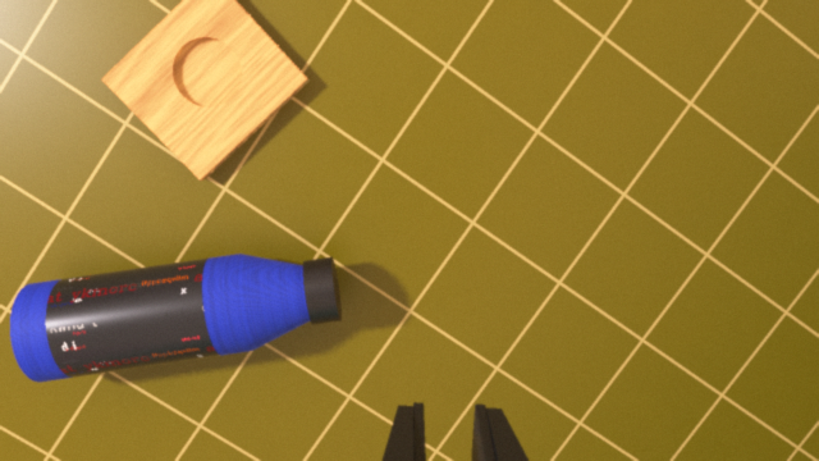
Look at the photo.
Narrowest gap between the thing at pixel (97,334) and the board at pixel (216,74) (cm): 3.6
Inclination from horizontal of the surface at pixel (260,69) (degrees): 0
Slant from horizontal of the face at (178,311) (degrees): 14
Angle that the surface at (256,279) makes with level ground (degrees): 45
